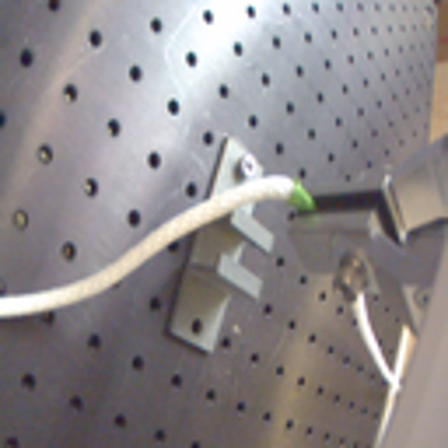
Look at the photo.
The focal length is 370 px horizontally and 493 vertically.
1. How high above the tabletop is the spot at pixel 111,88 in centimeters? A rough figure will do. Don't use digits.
Zero centimetres
